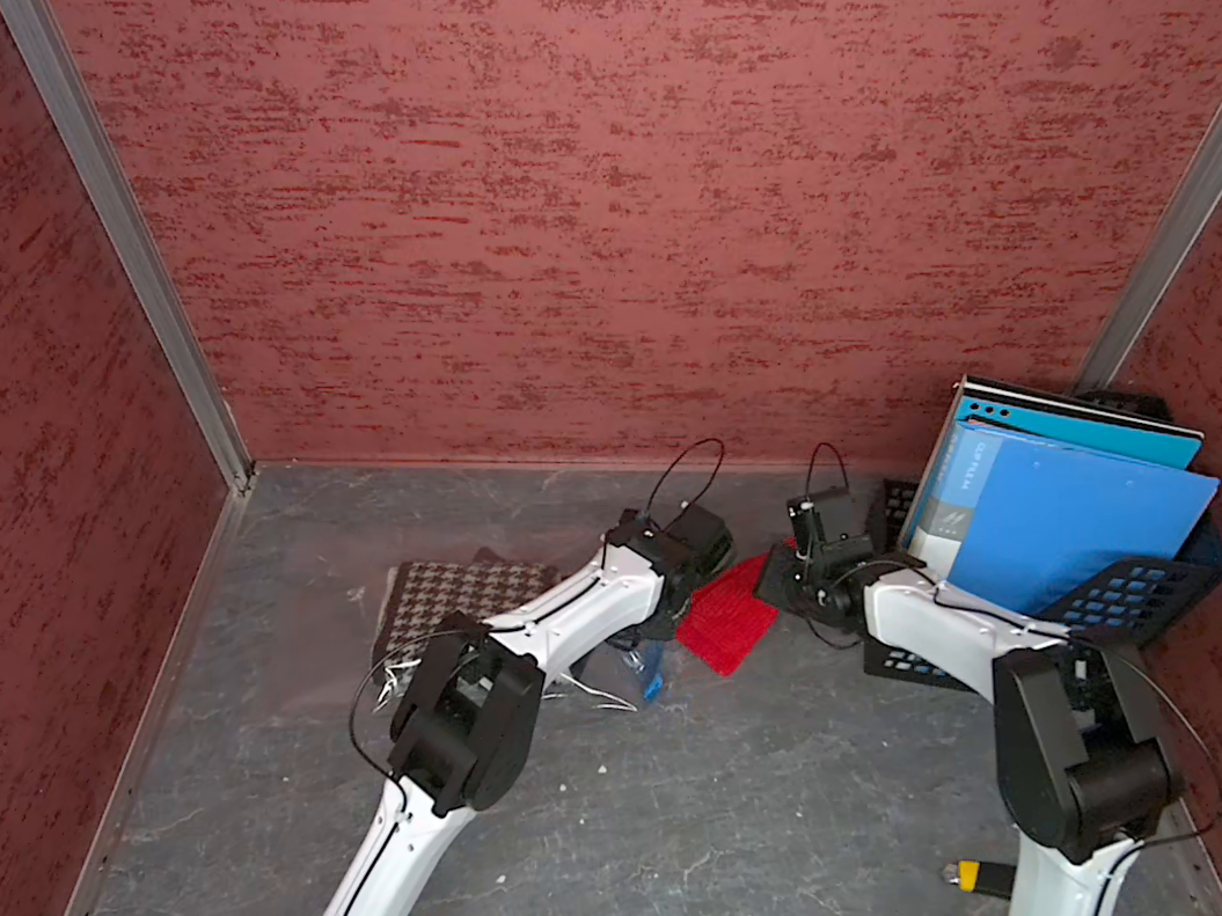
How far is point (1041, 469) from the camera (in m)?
0.84
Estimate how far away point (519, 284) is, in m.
1.02
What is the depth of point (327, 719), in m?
0.98
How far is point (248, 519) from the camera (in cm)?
117.6
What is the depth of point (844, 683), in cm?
101.6
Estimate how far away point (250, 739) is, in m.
0.96
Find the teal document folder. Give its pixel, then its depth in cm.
(979, 405), 87.6 cm
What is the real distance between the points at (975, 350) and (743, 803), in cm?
66.2
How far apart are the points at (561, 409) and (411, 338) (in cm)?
22.2
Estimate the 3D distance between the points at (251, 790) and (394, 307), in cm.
59.8
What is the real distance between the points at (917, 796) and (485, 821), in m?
0.47
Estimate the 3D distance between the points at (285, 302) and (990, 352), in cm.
91.4
